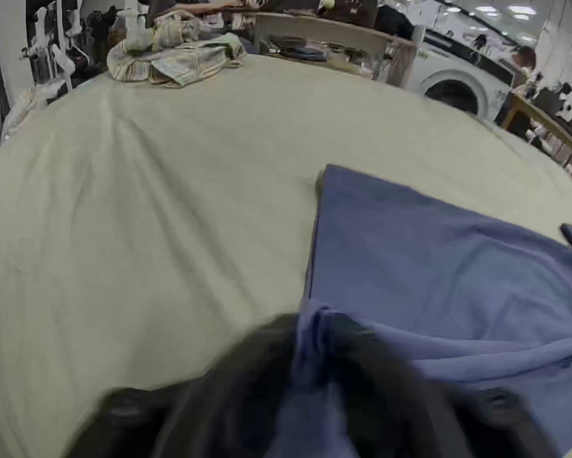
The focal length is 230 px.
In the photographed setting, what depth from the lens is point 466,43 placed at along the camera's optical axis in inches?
24.98

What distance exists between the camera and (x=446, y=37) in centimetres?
65.0

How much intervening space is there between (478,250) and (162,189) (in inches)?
11.76

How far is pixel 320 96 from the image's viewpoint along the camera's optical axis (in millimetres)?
394

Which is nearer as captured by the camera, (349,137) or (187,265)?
(187,265)

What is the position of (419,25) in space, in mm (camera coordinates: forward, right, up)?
(698, 618, 974)

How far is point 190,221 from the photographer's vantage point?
17.4cm

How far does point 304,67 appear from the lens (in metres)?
0.582

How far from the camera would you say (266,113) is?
1.011 feet

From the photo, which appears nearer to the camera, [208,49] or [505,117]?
[208,49]

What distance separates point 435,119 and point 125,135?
0.610m

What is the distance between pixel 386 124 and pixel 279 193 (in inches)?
10.58

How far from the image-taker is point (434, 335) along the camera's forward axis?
12.5cm

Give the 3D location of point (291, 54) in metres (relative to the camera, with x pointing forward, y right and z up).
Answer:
(1.317, 0.010, 1.201)

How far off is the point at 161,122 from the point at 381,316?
0.332 m

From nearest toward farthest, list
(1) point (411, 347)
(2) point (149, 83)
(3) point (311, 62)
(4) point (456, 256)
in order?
1. (1) point (411, 347)
2. (4) point (456, 256)
3. (2) point (149, 83)
4. (3) point (311, 62)

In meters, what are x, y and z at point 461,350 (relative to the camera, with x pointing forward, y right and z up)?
(0.102, 0.103, -0.077)

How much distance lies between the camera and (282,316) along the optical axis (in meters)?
0.136

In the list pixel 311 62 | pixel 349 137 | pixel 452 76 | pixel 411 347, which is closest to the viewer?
pixel 411 347

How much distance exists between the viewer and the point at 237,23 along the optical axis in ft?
3.072

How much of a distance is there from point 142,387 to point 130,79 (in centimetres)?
56.2

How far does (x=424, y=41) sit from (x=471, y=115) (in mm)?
473

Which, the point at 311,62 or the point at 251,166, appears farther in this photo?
the point at 311,62
